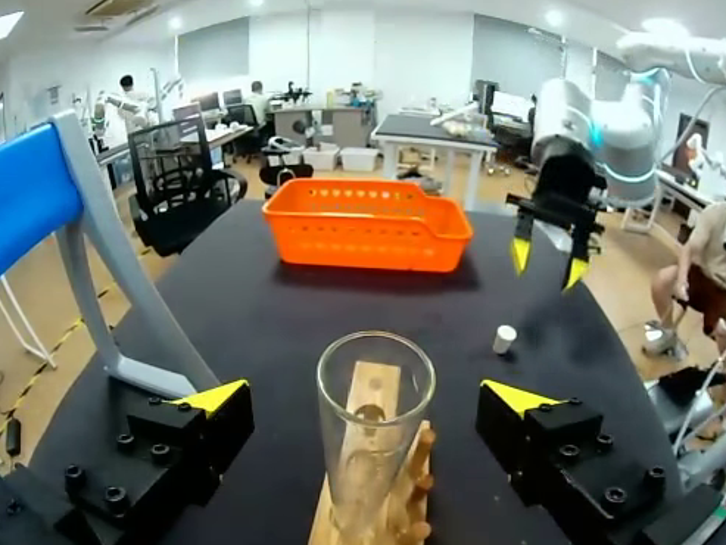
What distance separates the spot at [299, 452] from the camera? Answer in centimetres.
22.5 centimetres
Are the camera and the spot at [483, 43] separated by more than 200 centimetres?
yes
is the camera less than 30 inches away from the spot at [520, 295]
yes
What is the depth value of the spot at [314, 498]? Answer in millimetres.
191 millimetres
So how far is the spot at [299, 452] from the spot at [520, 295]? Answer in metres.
0.353 metres
